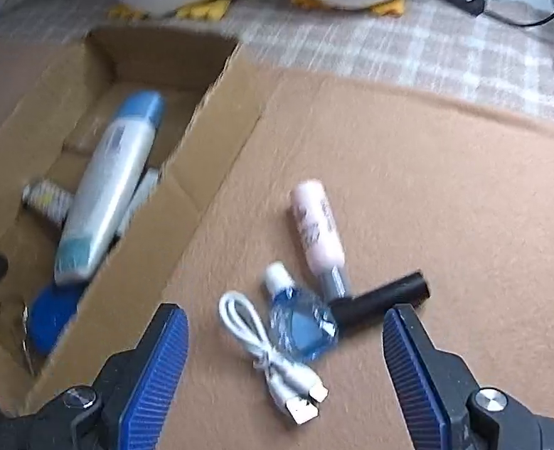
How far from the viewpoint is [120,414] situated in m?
0.073

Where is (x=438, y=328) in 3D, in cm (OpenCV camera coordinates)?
(8.5, 5.5, 21.8)

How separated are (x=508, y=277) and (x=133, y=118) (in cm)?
25.5

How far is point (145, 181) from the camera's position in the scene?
0.269m

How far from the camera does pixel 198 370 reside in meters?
0.234

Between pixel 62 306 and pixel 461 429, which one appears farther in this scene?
pixel 62 306

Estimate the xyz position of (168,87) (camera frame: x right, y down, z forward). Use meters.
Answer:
(-0.089, -0.112, 0.341)

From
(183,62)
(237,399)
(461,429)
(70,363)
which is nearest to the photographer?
(461,429)

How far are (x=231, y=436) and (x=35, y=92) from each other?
0.942 feet

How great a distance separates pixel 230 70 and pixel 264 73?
0.293 ft

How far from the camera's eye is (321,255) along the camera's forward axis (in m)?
0.234

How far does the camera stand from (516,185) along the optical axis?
0.245 m

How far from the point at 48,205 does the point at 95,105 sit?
0.110m

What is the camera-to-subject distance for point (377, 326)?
22.6cm

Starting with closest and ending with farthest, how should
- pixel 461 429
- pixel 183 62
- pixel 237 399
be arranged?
pixel 461 429 < pixel 237 399 < pixel 183 62

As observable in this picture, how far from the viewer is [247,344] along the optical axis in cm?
22.3

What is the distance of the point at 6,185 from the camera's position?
0.299 m

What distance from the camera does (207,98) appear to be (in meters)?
0.235

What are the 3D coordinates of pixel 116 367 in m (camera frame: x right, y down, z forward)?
(-0.035, 0.032, 0.089)

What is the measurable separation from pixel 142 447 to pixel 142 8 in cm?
42.8

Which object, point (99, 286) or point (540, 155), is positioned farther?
point (540, 155)

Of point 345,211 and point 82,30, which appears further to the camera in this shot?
point 82,30

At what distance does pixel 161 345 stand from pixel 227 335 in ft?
0.481
